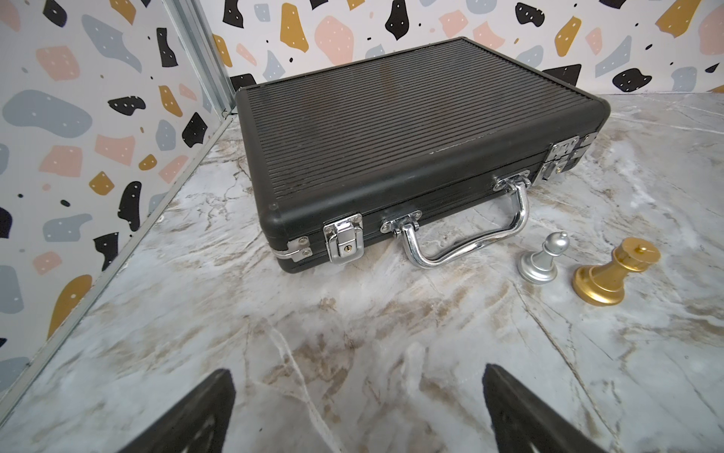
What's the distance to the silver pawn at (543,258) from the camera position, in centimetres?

17.9 centimetres

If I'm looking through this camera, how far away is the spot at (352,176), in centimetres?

17.5 centimetres

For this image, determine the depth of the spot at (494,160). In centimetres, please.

19.4 centimetres

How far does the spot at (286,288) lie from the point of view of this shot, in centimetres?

20.0 centimetres

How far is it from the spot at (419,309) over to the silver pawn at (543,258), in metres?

0.093 metres

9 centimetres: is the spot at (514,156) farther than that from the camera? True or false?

true

